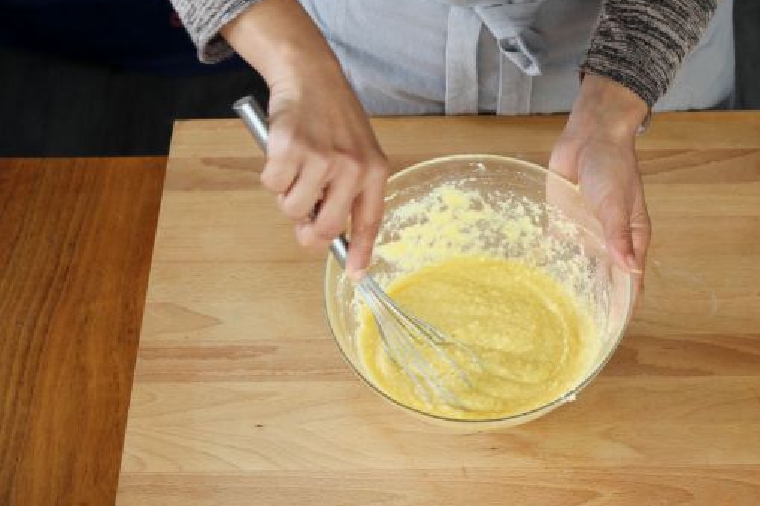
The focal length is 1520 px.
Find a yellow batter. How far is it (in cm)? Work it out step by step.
Location: (494, 329)
Endpoints: (363, 329), (593, 344)
Apparent size = √((593 - 363)² + (344 - 329)²) = 230 px
Physical size ≈ 16.6 cm
Distance from the camera = focal length × physical size / apparent size = 1520 × 16.6 / 230 = 109.7 cm
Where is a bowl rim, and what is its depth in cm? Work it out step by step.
Location: (523, 414)
Endpoints: (403, 169), (541, 411)
Apparent size = √((541 - 403)² + (411 - 169)²) = 279 px
Physical size ≈ 19.2 cm
Distance from the camera = focal length × physical size / apparent size = 1520 × 19.2 / 279 = 104.6 cm
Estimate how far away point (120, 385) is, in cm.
114.5
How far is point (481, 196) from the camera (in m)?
1.151
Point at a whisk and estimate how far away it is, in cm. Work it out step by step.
Location: (388, 311)
Endpoints: (236, 102), (463, 406)
Apparent size = √((463 - 236)² + (406 - 102)²) = 379 px
Physical size ≈ 26.9 cm
Distance from the camera = focal length × physical size / apparent size = 1520 × 26.9 / 379 = 107.9 cm
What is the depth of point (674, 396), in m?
1.079
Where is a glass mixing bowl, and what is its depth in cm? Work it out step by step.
Location: (494, 230)
Endpoints: (330, 257), (629, 275)
Apparent size = √((629 - 330)² + (275 - 257)²) = 300 px
Physical size ≈ 22.5 cm
Distance from the camera = focal length × physical size / apparent size = 1520 × 22.5 / 300 = 114.0 cm
